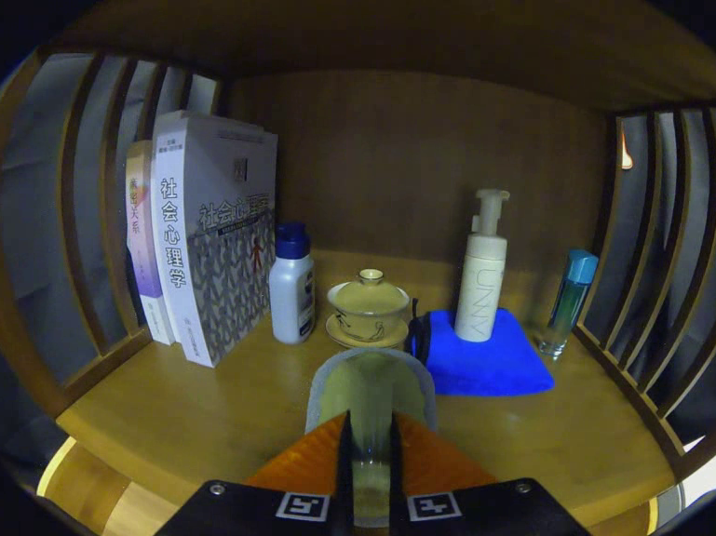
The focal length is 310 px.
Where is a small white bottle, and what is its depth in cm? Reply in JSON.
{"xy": [292, 281], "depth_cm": 28.6}
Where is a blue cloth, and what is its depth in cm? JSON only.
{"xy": [495, 367], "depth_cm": 27.0}
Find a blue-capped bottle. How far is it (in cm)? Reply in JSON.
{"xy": [582, 262], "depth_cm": 27.2}
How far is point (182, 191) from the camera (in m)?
0.194
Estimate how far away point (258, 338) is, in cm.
31.9
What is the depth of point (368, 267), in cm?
40.4
